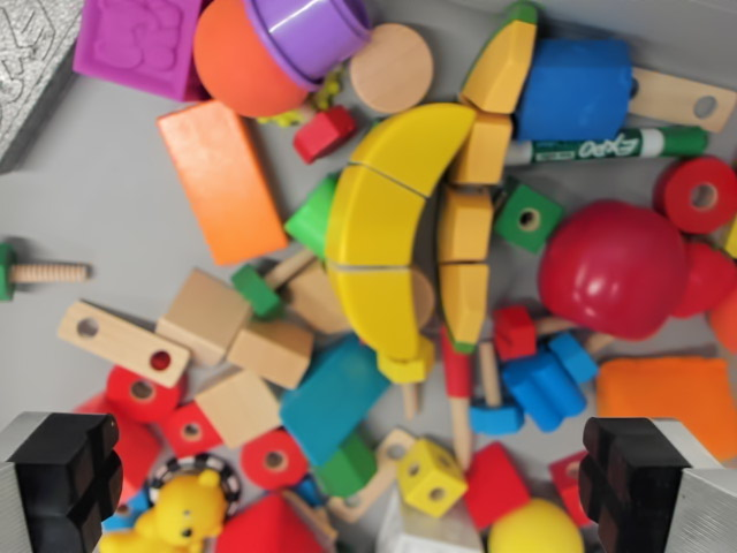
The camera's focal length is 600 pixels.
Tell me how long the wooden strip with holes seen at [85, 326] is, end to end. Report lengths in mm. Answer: about 81mm
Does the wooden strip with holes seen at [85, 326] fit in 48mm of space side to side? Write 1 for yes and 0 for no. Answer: 1
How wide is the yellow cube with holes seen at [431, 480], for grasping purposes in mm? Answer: about 43mm
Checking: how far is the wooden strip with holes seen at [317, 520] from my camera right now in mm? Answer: about 395mm
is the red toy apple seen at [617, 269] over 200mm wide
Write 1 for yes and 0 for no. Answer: 0
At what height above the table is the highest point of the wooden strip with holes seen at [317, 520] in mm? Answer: about 28mm
